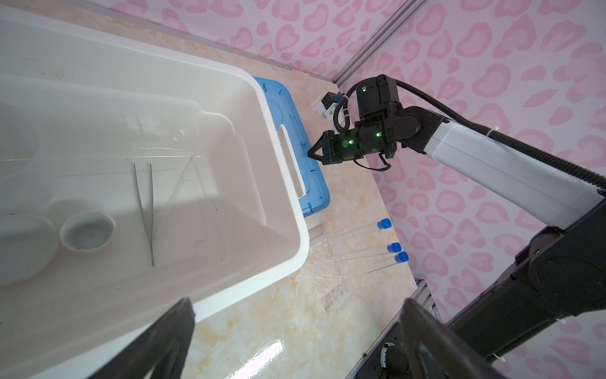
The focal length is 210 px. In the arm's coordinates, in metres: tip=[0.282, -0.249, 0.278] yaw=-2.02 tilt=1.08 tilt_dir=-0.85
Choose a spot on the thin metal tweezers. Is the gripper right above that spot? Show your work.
Thin metal tweezers: at (150, 234)
Spot straight below the gripper: (217, 310)
Offset right in the picture ≈ -0.051 m
Offset up in the picture ≈ 0.088 m
Picture right, in the arm's axes = (cos(yaw), sin(yaw)) = (cos(-2.02), sin(-2.02)) = (-0.434, -0.901)
Picture up, in the arm's axes = (-sin(yaw), cos(yaw)) = (0.901, -0.434)
Move = offset right × picture right + offset up × picture up = -0.051 × (-0.434, -0.901) + 0.088 × (0.901, -0.434) = (0.101, 0.008) m
Goal = tip + move = (0.282, -0.249) + (0.101, 0.008) = (0.383, -0.241) m
Distance to move = √(0.101² + 0.008²) = 0.101 m
Lined up (within 0.02 m)? 0.101 ≥ 0.02, so no
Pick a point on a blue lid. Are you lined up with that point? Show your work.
Blue lid: at (314, 201)
Spot straight below the gripper: (217, 310)
Offset right in the picture ≈ 0.252 m
Offset up in the picture ≈ 0.211 m
Picture right, in the arm's axes = (cos(yaw), sin(yaw)) = (cos(-2.02), sin(-2.02)) = (-0.434, -0.901)
Picture up, in the arm's axes = (-sin(yaw), cos(yaw)) = (0.901, -0.434)
Move = offset right × picture right + offset up × picture up = 0.252 × (-0.434, -0.901) + 0.211 × (0.901, -0.434) = (0.081, -0.319) m
Goal = tip + move = (0.282, -0.249) + (0.081, -0.319) = (0.363, -0.568) m
Distance to move = √(0.081² + (-0.319)²) = 0.329 m
Lined up (within 0.02 m)? 0.329 ≥ 0.02, so no
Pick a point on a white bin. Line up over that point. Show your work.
White bin: at (114, 101)
Spot straight below the gripper: (217, 310)
Offset right in the picture ≈ -0.121 m
Offset up in the picture ≈ 0.187 m
Picture right, in the arm's axes = (cos(yaw), sin(yaw)) = (cos(-2.02), sin(-2.02)) = (-0.434, -0.901)
Picture up, in the arm's axes = (-sin(yaw), cos(yaw)) = (0.901, -0.434)
Move = offset right × picture right + offset up × picture up = -0.121 × (-0.434, -0.901) + 0.187 × (0.901, -0.434) = (0.221, 0.028) m
Goal = tip + move = (0.282, -0.249) + (0.221, 0.028) = (0.503, -0.221) m
Distance to move = √(0.221² + 0.028²) = 0.223 m
Lined up before moving (within 0.02 m)? 0.223 ≥ 0.02, so no
